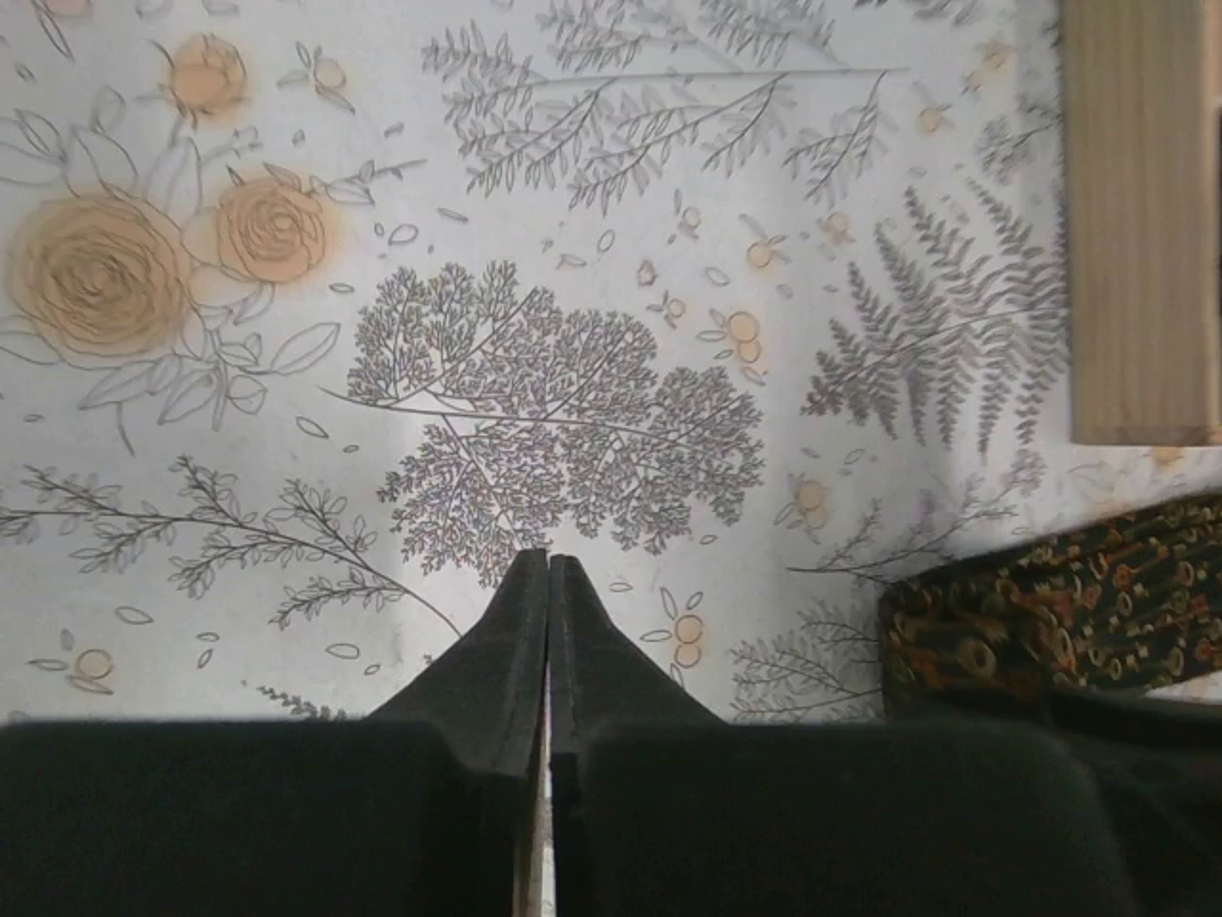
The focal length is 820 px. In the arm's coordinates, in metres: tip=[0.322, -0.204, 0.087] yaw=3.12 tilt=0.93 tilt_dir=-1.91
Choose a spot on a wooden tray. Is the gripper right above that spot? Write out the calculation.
Wooden tray: pixel (1165, 58)
Spot straight below the gripper: (441, 533)
Error right in the picture ≈ 0.239 m
Error up in the picture ≈ 0.157 m
Picture right, in the arm's axes = (cos(yaw), sin(yaw)) = (cos(3.12), sin(3.12)) = (-1.000, 0.022)
Picture up, in the arm's axes = (-sin(yaw), cos(yaw)) = (-0.022, -1.000)
Move = error right × picture right + error up × picture up = 0.239 × (-1.000, 0.022) + 0.157 × (-0.022, -1.000) = (-0.242, -0.152) m
Goal = tip + move = (0.322, -0.204) + (-0.242, -0.152) = (0.080, -0.356) m
Length of the move = √((-0.242)² + (-0.152)²) = 0.286 m
Lined up (within 0.02 m)? 0.286 ≥ 0.02, so no
